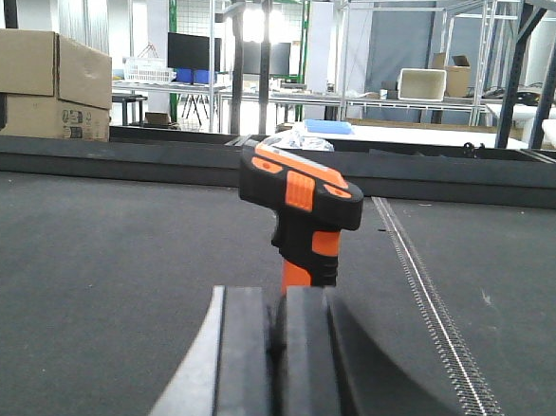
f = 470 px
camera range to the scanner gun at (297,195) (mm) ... 342
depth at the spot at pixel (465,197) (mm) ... 937
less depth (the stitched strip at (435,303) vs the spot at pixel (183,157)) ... stitched strip at (435,303)
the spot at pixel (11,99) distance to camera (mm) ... 991
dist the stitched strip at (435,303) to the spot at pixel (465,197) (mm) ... 470
